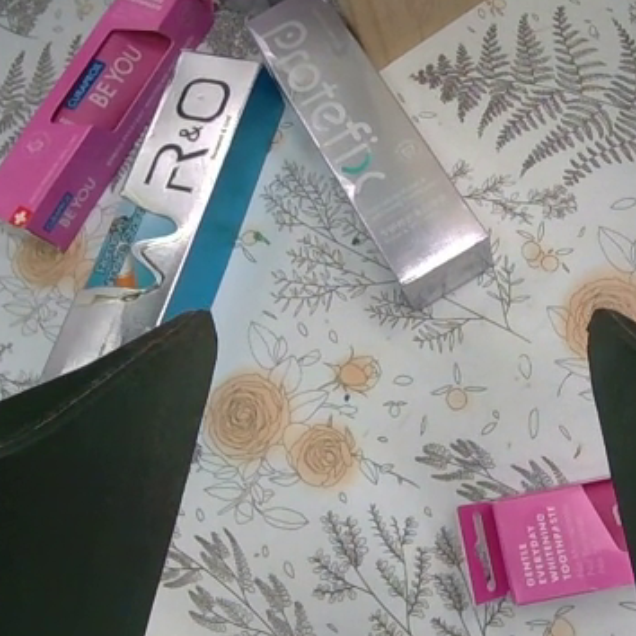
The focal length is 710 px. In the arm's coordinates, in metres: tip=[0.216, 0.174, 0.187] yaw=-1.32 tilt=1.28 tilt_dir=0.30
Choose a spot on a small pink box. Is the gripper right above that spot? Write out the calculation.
Small pink box: pixel (538, 547)
Spot straight below the gripper: (469, 436)
Offset right in the image ≈ 0.027 m
Offset up in the image ≈ -0.045 m
Image right, in the arm's axes = (cos(yaw), sin(yaw)) = (cos(-1.32), sin(-1.32)) = (0.248, -0.969)
Image up, in the arm's axes = (-sin(yaw), cos(yaw)) = (0.969, 0.248)
Move = offset right * image right + offset up * image up = 0.027 * (0.248, -0.969) + (-0.045) * (0.969, 0.248) = (-0.037, -0.037) m
New position = tip + move = (0.216, 0.174) + (-0.037, -0.037) = (0.179, 0.137) m
Distance to move = sqrt((-0.037)^2 + (-0.037)^2) = 0.052 m
Lined up (within 0.02 m)? 0.052 >= 0.02, so no
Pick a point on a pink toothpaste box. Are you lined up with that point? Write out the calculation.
Pink toothpaste box: pixel (70, 151)
Spot straight below the gripper: (469, 436)
Offset right in the image ≈ -0.193 m
Offset up in the image ≈ 0.137 m
Image right, in the arm's axes = (cos(yaw), sin(yaw)) = (cos(-1.32), sin(-1.32)) = (0.248, -0.969)
Image up, in the arm's axes = (-sin(yaw), cos(yaw)) = (0.969, 0.248)
Move = offset right * image right + offset up * image up = -0.193 * (0.248, -0.969) + 0.137 * (0.969, 0.248) = (0.085, 0.221) m
New position = tip + move = (0.216, 0.174) + (0.085, 0.221) = (0.301, 0.395) m
Distance to move = sqrt(0.085^2 + 0.221^2) = 0.237 m
Lined up (within 0.02 m)? 0.237 >= 0.02, so no
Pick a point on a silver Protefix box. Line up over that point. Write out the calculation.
Silver Protefix box: pixel (423, 227)
Spot straight below the gripper: (469, 436)
Offset right in the image ≈ -0.013 m
Offset up in the image ≈ 0.082 m
Image right, in the arm's axes = (cos(yaw), sin(yaw)) = (cos(-1.32), sin(-1.32)) = (0.248, -0.969)
Image up, in the arm's axes = (-sin(yaw), cos(yaw)) = (0.969, 0.248)
Move = offset right * image right + offset up * image up = -0.013 * (0.248, -0.969) + 0.082 * (0.969, 0.248) = (0.076, 0.033) m
New position = tip + move = (0.216, 0.174) + (0.076, 0.033) = (0.292, 0.207) m
Distance to move = sqrt(0.076^2 + 0.033^2) = 0.083 m
Already lined up (within 0.02 m)? 0.083 >= 0.02, so no
